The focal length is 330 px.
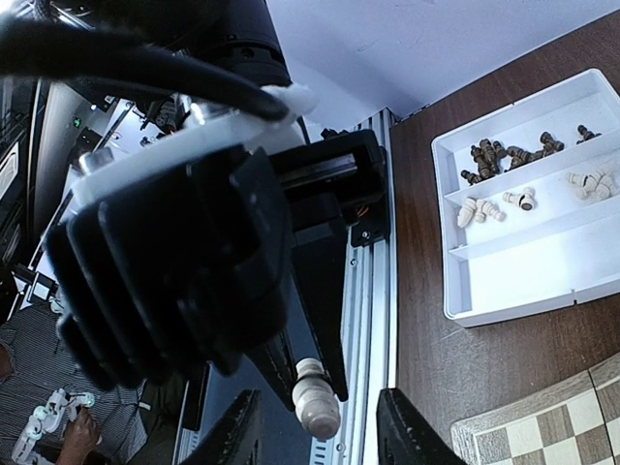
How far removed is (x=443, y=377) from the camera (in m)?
0.32

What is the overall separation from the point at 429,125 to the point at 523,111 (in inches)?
7.44

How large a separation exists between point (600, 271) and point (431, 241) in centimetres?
22.6

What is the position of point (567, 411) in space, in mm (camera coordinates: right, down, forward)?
(213, 153, 191)

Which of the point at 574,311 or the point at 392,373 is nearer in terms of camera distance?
the point at 574,311

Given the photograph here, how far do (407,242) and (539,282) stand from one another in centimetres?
20.1

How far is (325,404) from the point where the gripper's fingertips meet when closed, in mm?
6

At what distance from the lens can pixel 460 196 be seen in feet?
1.27

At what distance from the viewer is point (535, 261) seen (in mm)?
299

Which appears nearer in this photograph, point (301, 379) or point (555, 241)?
point (301, 379)

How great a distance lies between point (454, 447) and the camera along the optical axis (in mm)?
248

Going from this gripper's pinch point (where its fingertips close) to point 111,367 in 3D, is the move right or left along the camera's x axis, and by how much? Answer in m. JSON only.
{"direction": "left", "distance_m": 0.027}

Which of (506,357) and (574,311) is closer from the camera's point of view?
(574,311)

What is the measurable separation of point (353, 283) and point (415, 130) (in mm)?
293

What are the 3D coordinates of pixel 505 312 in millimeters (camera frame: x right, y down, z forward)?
(187, 81, 279)

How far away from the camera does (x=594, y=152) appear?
0.28m

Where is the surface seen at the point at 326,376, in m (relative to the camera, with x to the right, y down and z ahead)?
(0.005, 0.059, 0.123)

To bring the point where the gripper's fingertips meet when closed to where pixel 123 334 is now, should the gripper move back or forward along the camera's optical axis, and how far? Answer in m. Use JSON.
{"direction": "back", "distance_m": 0.060}

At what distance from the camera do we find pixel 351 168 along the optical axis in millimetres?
114

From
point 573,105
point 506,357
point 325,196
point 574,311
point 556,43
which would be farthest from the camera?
point 556,43

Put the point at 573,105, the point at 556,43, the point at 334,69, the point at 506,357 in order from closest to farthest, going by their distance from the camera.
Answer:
the point at 506,357 < the point at 573,105 < the point at 556,43 < the point at 334,69

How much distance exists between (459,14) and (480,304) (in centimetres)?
46.7

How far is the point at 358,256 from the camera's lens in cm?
50.9

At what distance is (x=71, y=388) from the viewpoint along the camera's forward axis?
0.69 meters

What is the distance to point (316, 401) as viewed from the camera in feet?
0.32

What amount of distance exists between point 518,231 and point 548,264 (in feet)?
0.16

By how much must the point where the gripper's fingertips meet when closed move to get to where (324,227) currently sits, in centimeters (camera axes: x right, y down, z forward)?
(0.1, -5.5, 1.5)
